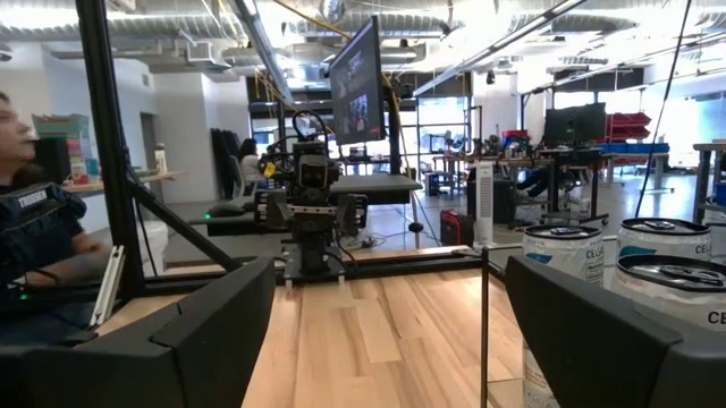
Q: How far off is the point at x=245, y=387 from whoever took this picture (metres)? Answer in JSON.
A: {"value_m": 0.09}
Q: What depth does the camera see the point at x=213, y=336 at (metres)? Answer in JSON.
A: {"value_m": 0.07}
Q: Roughly how far is the point at x=477, y=229 from the point at x=669, y=116 in the actual scene (metres)? Answer in JSON.
A: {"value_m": 3.15}
Q: Camera-to-point at x=55, y=173 range (metres)? Answer in JSON.
A: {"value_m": 1.94}
Q: I'd like the distance from the camera to the point at x=720, y=193. Report lengths in metres. Answer in JSON.
A: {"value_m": 2.85}
Q: What's the camera's distance to the point at x=548, y=260 (metres)? Answer in JSON.
A: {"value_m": 0.27}
Q: From the camera's point of view, how much farther is the point at x=669, y=116 than the point at x=477, y=229 (metres)? Answer in JSON.
A: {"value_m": 0.78}
